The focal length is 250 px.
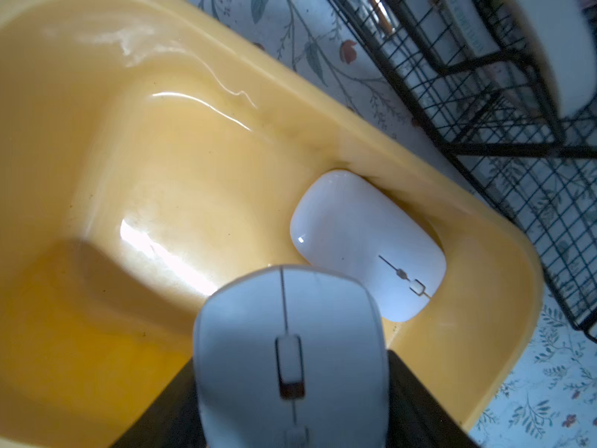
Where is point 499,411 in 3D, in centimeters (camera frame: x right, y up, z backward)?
(19.7, -17.1, -24.7)

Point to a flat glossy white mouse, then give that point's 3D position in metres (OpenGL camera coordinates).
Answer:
(365, 245), at (0.040, -0.012, -0.150)

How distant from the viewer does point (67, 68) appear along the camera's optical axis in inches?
3.96

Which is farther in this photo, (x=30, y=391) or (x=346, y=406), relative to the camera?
(x=30, y=391)

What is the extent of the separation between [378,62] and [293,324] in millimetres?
143

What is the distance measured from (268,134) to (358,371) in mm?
114

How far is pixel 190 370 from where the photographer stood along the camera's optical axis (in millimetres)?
79

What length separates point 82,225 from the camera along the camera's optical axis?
0.453 ft

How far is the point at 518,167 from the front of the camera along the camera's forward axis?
17.2 cm

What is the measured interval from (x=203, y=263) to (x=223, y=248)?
1.5cm

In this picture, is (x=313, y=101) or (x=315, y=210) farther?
(x=315, y=210)

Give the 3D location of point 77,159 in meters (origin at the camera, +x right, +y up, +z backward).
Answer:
(-0.109, 0.029, -0.124)

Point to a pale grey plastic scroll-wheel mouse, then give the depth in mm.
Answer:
[289, 349], 69 mm

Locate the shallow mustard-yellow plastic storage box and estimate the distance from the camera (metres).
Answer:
(67,194), 0.128 metres

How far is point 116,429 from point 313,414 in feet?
0.347

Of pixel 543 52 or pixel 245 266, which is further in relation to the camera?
pixel 245 266

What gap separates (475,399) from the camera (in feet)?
0.437

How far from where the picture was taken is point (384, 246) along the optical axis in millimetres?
152

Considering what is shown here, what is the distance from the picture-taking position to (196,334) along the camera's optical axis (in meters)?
0.070

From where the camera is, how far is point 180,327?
6.31 inches
